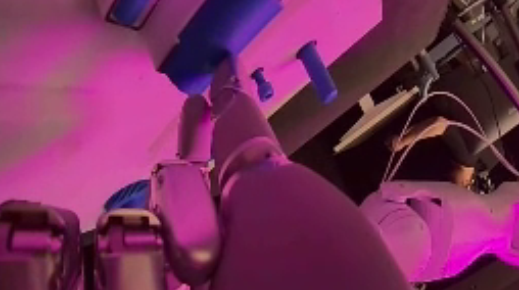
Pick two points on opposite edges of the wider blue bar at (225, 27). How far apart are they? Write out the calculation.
Real size ≈ 2.4 cm
Opposite edges: (202, 5), (245, 45)
Apparent size = √((245 − 202)² + (45 − 5)²) = 59 px
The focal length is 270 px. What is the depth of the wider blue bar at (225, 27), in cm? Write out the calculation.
Depth = focal length × real size / apparent size = 270 × 2.4 / 59 = 11.0 cm
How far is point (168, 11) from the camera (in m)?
0.109
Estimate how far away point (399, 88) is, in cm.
141.8
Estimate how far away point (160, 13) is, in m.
0.110
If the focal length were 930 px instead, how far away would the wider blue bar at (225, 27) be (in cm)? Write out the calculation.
Depth = focal length × real size / apparent size = 930 × 2.4 / 59 = 37.8 cm
